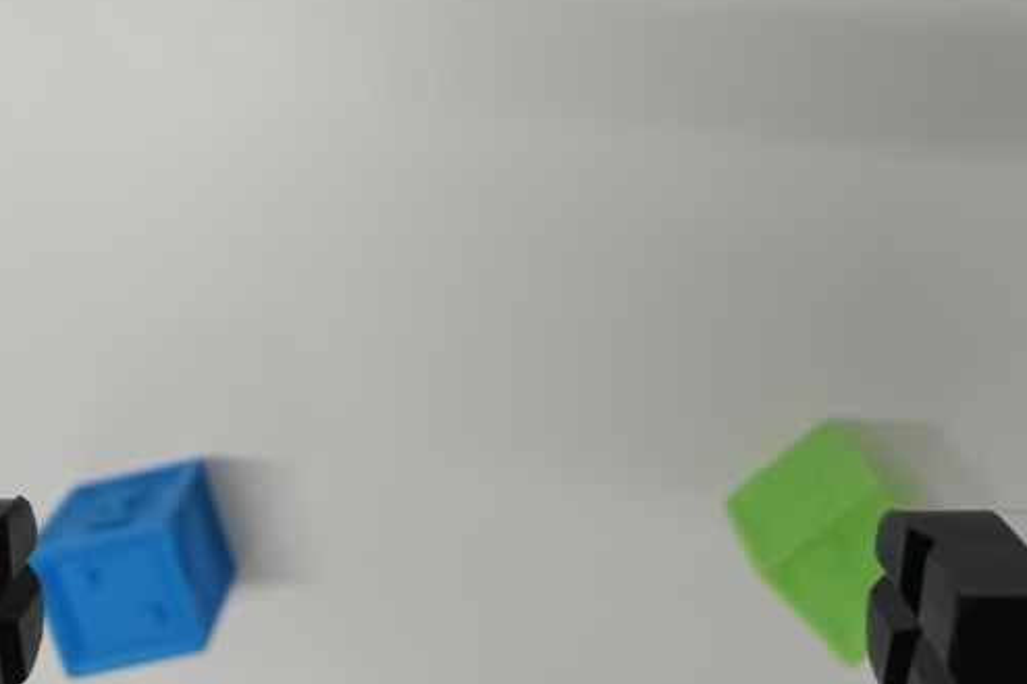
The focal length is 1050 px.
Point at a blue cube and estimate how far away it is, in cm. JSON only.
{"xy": [136, 564], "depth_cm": 38.0}
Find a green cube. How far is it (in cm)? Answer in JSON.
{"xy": [805, 516], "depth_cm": 36.8}
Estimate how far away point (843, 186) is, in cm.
39.2
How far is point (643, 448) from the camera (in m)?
0.42
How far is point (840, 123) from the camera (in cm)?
38.6
